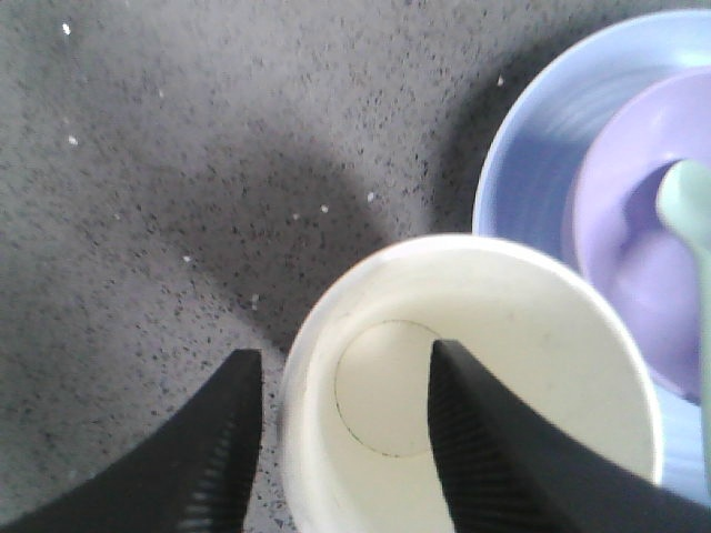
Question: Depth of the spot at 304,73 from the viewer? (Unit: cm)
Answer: Close to 27.3 centimetres.

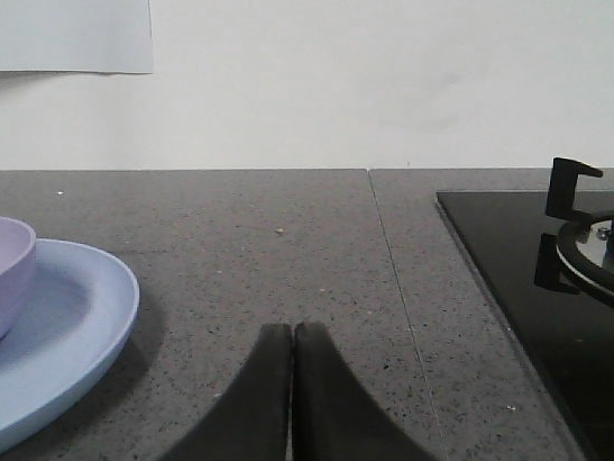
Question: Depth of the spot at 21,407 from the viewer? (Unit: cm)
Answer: Close to 26.6 centimetres.

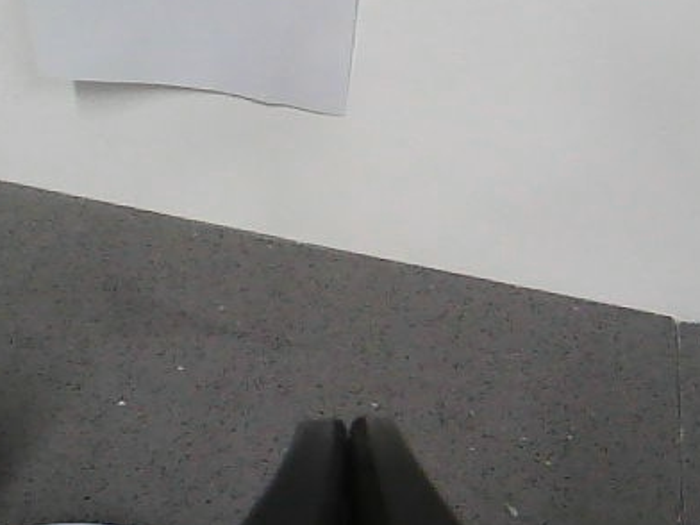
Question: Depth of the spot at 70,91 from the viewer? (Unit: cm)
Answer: Close to 63.5 centimetres.

